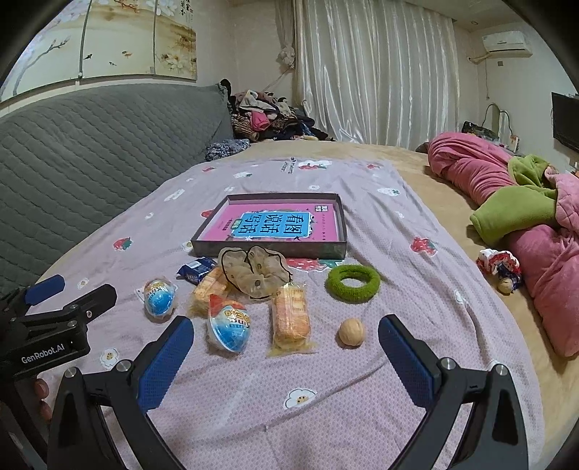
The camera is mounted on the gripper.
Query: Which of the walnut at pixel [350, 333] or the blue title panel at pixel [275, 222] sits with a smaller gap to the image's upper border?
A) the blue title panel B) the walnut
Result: A
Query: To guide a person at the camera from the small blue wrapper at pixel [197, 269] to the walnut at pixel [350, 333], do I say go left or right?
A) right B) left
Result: A
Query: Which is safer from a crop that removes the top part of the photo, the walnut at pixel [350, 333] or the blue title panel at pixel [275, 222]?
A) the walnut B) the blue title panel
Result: A
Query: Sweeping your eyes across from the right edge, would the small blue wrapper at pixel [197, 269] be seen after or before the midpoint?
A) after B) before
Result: A
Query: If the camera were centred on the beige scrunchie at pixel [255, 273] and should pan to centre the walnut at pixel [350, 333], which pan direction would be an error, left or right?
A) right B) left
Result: B
